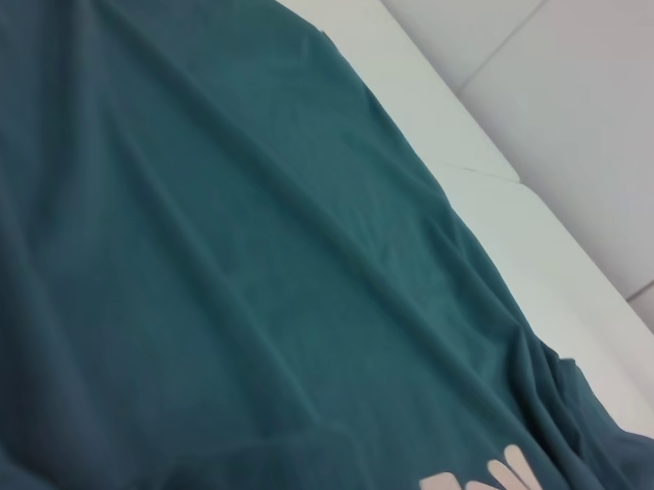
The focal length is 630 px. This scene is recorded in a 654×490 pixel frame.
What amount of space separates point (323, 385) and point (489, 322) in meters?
0.19

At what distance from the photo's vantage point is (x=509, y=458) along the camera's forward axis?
1.206 ft

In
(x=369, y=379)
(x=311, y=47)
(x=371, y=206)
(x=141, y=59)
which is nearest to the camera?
(x=369, y=379)

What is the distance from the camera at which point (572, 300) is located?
657 mm

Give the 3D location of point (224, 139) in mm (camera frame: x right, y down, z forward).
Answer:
(-65, -67, 403)

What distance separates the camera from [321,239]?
1.292 feet

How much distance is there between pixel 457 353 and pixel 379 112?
0.31 metres

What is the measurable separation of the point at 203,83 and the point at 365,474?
0.28 metres

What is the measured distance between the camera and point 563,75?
0.87 meters

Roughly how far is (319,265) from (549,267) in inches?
15.37

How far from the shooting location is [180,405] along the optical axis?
9.63 inches

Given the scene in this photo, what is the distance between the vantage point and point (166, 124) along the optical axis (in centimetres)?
37.6

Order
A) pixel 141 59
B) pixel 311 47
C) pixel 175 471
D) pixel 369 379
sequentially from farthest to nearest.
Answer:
pixel 311 47 → pixel 141 59 → pixel 369 379 → pixel 175 471

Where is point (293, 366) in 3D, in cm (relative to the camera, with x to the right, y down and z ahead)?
(-1.6, 5.9, 30.2)

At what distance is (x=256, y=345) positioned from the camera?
28.9cm

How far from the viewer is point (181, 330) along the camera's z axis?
0.27m

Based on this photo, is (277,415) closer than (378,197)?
Yes

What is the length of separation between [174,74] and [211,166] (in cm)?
8.0

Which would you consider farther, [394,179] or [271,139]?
[394,179]

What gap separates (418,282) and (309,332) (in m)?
0.14

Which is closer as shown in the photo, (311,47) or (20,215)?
(20,215)

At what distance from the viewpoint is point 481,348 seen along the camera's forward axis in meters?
0.43

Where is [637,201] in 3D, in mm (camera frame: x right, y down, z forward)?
(392, -54, 810)
